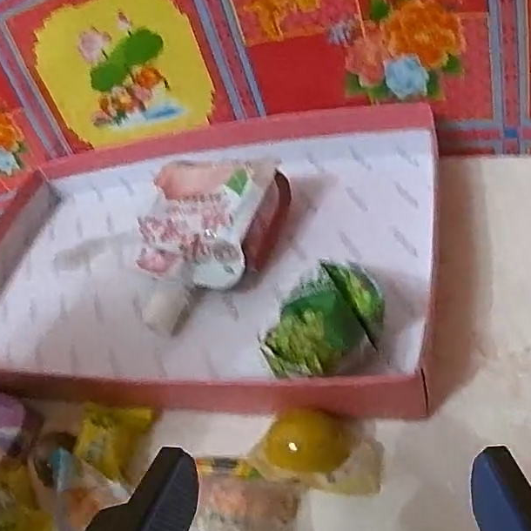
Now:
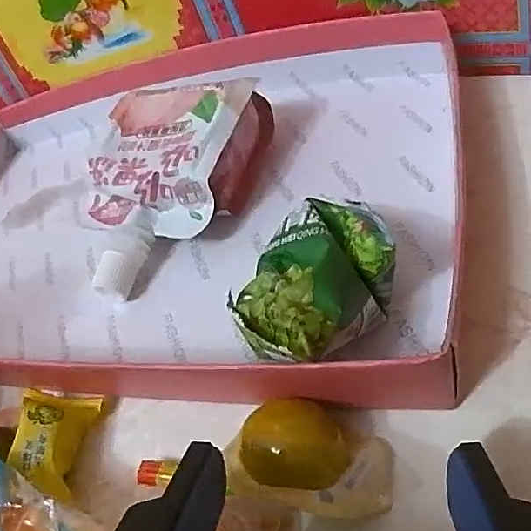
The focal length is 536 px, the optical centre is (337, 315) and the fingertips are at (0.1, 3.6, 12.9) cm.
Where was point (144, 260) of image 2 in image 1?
[185, 303]
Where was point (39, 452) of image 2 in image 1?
[101, 449]
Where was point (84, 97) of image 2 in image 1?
[126, 160]
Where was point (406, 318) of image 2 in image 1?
[392, 352]
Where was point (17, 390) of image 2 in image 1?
[74, 402]
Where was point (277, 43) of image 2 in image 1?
[294, 127]
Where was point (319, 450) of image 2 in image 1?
[325, 445]
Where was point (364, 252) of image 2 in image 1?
[362, 303]
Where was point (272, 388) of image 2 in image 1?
[289, 400]
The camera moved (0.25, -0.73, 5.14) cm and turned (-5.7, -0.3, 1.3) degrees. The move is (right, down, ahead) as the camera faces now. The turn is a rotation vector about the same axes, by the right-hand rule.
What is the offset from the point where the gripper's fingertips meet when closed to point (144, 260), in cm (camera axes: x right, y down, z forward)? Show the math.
Match in image 1: (185, 303)
Lens distortion: too large to triangulate
Depth by eye ~ 19.1 cm
Right of the camera ~ -7.2 cm
Down from the camera ~ -2.0 cm
Offset = (right, down, depth) - fingertips = (-7.2, -2.0, 19.1) - (0.1, 3.6, 12.9) = (-7.3, -5.6, 6.2) cm
Is that point where the fingertips would close? no
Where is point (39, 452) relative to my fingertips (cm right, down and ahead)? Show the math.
Match in image 1: (101, 449)
Lens distortion: too large to triangulate
Depth by eye ~ 14.4 cm
Right of the camera ~ -9.2 cm
Down from the camera ~ 4.3 cm
Offset = (right, down, depth) - fingertips = (-9.2, 4.3, 14.4) - (0.1, 3.6, 12.9) = (-9.3, 0.7, 1.5) cm
Is that point where the fingertips would close? no
